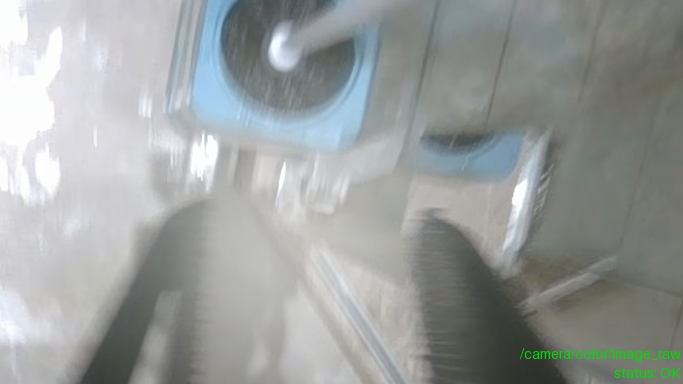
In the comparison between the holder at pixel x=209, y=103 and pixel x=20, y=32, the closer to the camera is the holder at pixel x=209, y=103.
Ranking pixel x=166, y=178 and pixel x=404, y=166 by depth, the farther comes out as pixel x=166, y=178.
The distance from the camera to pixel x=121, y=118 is 21 inches.
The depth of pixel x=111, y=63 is 21 inches.
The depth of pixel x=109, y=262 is 21 inches.
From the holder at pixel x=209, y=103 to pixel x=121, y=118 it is 7 inches.
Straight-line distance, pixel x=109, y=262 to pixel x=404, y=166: 10 inches.
